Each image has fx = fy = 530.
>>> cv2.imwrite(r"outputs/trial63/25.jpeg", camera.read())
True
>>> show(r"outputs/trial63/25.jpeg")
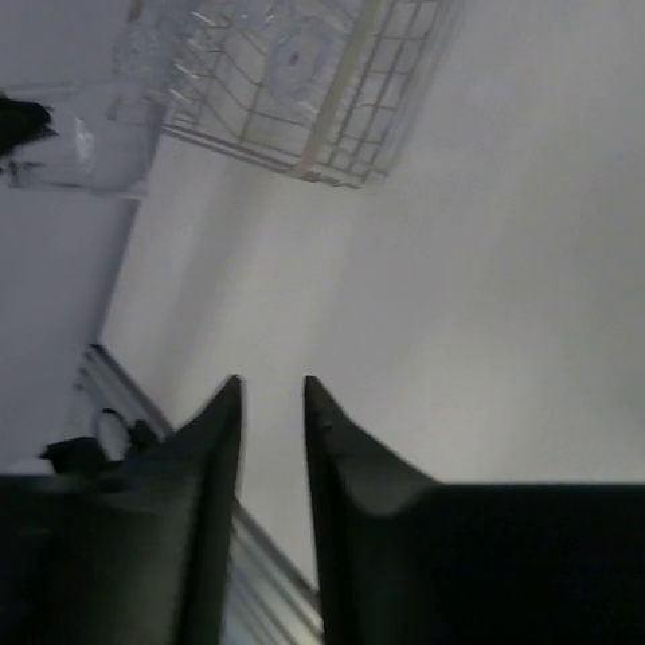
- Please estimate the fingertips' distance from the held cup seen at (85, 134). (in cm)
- approx 25.4 centimetres
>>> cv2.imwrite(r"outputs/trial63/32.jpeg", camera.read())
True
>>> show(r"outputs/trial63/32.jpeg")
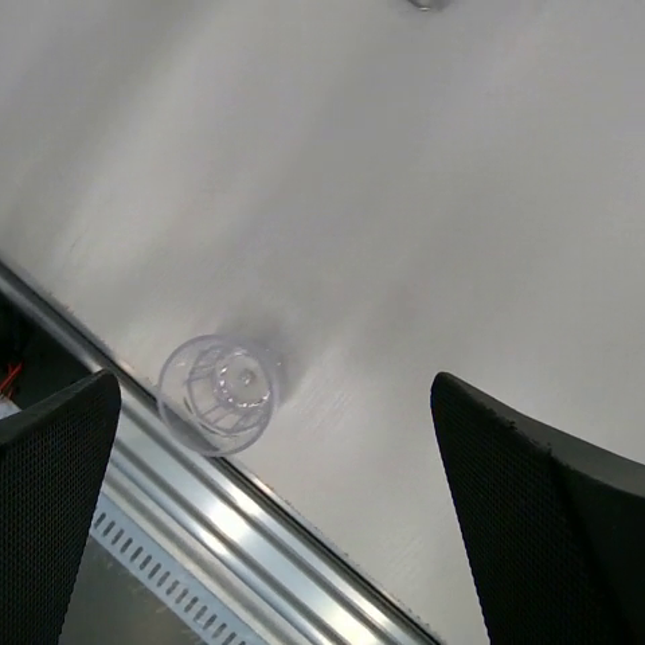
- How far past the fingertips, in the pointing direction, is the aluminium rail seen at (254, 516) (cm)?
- Around 7.7 centimetres forward.
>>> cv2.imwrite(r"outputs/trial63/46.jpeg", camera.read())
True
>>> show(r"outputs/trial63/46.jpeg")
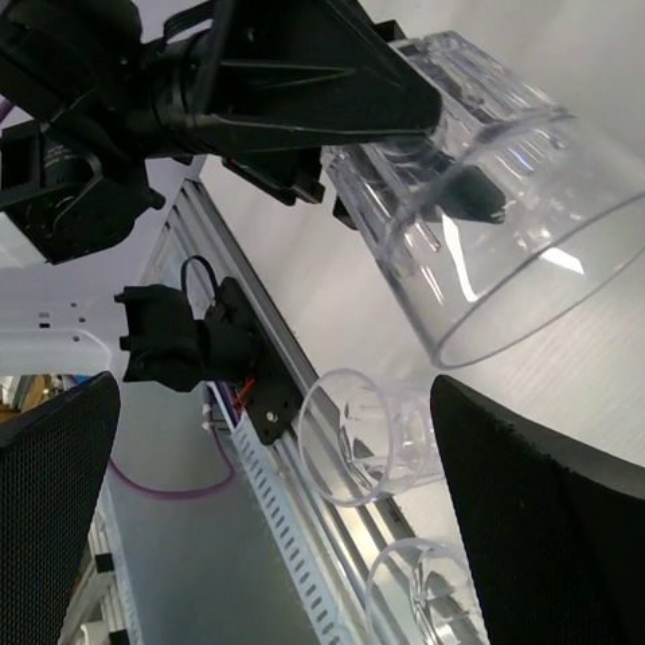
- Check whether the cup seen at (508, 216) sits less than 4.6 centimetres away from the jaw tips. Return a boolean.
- False
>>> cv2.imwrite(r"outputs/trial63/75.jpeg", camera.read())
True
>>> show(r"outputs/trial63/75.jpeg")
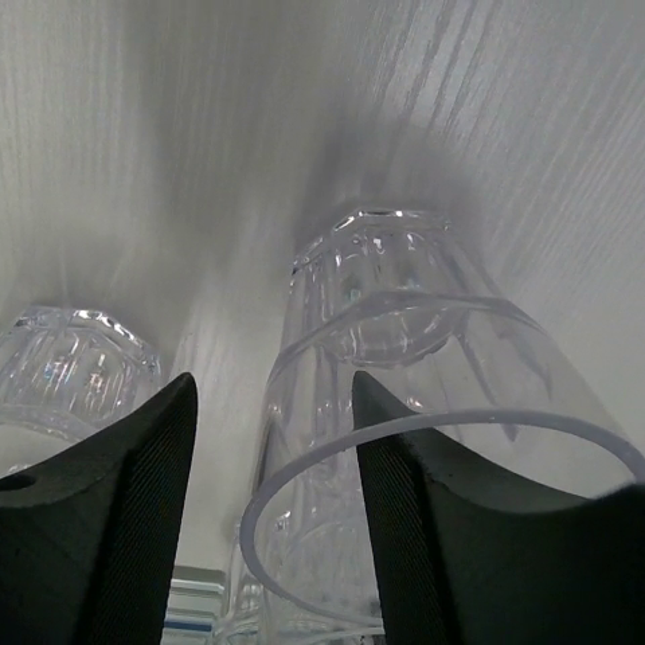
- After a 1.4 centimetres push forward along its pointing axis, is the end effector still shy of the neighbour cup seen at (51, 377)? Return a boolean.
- True
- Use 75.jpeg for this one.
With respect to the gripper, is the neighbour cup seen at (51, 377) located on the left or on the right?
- Left, no doubt.
